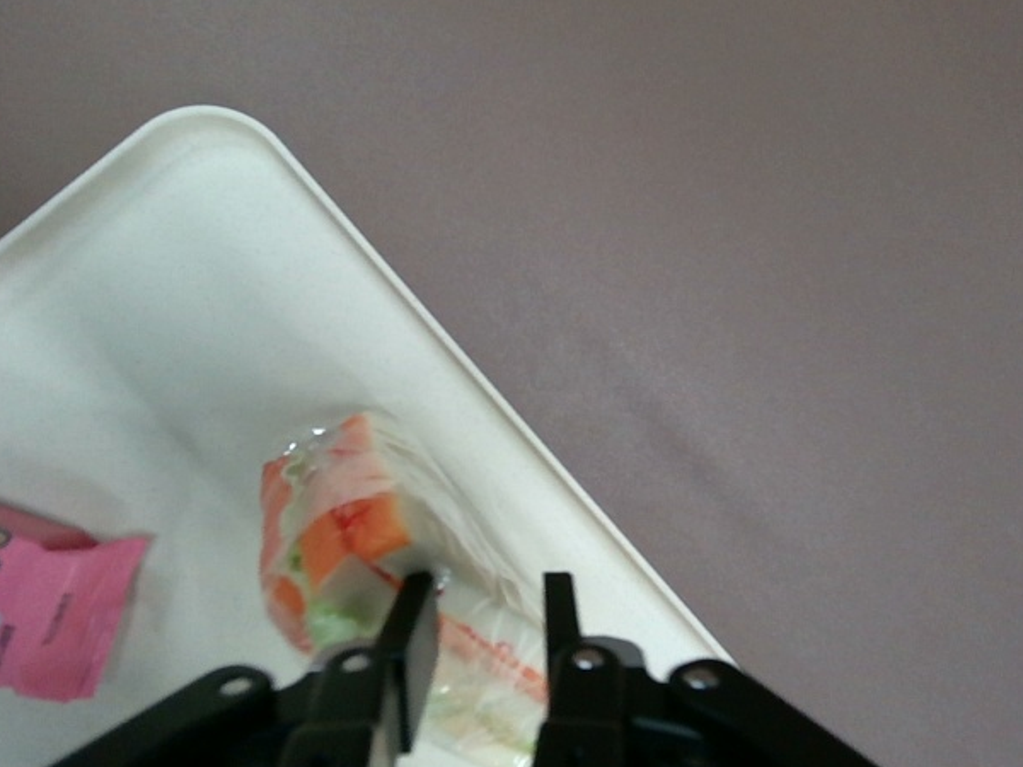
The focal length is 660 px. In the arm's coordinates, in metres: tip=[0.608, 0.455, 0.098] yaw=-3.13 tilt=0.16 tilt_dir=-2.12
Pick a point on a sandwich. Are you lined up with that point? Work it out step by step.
Sandwich: at (348, 539)
Going straight down, the gripper lands at: (492, 587)
Gap right in the picture ≈ -0.033 m
Gap up in the picture ≈ 0.016 m
Picture right, in the arm's axes = (cos(yaw), sin(yaw)) = (cos(-3.13), sin(-3.13)) = (-1.000, -0.012)
Picture up, in the arm's axes = (-sin(yaw), cos(yaw)) = (0.012, -1.000)
Move = gap right · picture right + gap up · picture up = -0.033 · (-1.000, -0.012) + 0.016 · (0.012, -1.000) = (0.033, -0.016) m
Target = tip + move = (0.608, 0.455) + (0.033, -0.016) = (0.641, 0.439) m
Distance to move = √(0.033² + (-0.016)²) = 0.037 m
Lined up (within 0.02 m)? 0.037 ≥ 0.02, so no
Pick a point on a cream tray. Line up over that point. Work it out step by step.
Cream tray: at (169, 309)
Going straight down, the gripper lands at: (492, 587)
Gap right in the picture ≈ -0.119 m
Gap up in the picture ≈ 0.083 m
Picture right, in the arm's axes = (cos(yaw), sin(yaw)) = (cos(-3.13), sin(-3.13)) = (-1.000, -0.012)
Picture up, in the arm's axes = (-sin(yaw), cos(yaw)) = (0.012, -1.000)
Move = gap right · picture right + gap up · picture up = -0.119 · (-1.000, -0.012) + 0.083 · (0.012, -1.000) = (0.120, -0.082) m
Target = tip + move = (0.608, 0.455) + (0.120, -0.082) = (0.728, 0.373) m
Distance to move = √(0.120² + (-0.082)²) = 0.145 m
Lined up before the move (within 0.02 m)? 0.145 ≥ 0.02, so no
